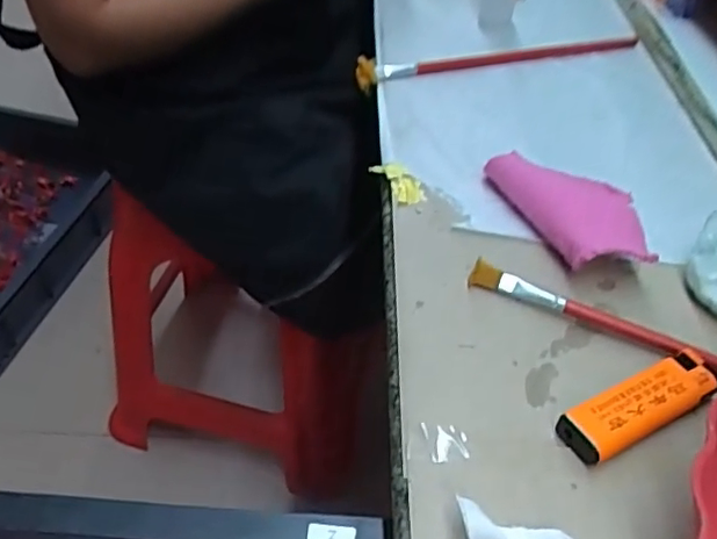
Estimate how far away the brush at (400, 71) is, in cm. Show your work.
Opposite edges: (355, 64), (634, 45)
Real size across the view: about 22.0 cm
Apparent size = sqrt((634 - 355)^2 + (64 - 45)^2) = 280 px
Focal length: about 670 px
Distance from the camera = focal length * real size / apparent size = 670 * 22.0 / 280 = 52.6 cm
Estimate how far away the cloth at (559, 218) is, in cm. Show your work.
Opposite edges: (485, 165), (657, 259)
Real size across the view: about 11.0 cm
Apparent size = sqrt((657 - 485)^2 + (259 - 165)^2) = 196 px
Distance from the camera = focal length * real size / apparent size = 670 * 11.0 / 196 = 37.6 cm
